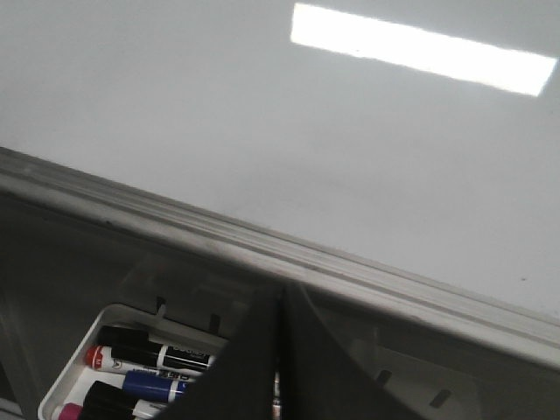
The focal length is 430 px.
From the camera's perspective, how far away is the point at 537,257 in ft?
0.634

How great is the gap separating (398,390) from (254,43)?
0.268m

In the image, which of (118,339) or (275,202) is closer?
(275,202)

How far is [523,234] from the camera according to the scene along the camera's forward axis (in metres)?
0.194

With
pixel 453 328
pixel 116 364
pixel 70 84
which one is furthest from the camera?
pixel 116 364

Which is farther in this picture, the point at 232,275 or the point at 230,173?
the point at 232,275

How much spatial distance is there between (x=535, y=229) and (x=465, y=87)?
71mm

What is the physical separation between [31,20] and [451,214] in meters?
0.223

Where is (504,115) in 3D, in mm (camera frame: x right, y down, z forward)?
(99, -38, 194)

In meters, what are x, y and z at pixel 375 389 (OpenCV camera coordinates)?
(0.015, 0.030, 0.068)

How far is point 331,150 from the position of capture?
0.199 m

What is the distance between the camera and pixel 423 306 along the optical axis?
0.619 feet

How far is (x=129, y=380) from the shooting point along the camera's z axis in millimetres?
280

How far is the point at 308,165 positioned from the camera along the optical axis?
200mm

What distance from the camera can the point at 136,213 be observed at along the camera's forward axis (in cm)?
19.2

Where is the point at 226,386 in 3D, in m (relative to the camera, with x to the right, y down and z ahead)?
(-0.009, 0.030, 0.069)

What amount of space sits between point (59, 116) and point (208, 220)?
0.296 ft

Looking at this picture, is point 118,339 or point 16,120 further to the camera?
point 118,339

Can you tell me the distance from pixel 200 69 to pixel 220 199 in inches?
2.49

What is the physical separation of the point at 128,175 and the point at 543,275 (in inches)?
7.70

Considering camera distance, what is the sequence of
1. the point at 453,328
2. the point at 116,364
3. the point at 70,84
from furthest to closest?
the point at 116,364, the point at 70,84, the point at 453,328

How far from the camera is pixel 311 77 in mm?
202

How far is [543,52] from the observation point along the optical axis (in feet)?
0.635
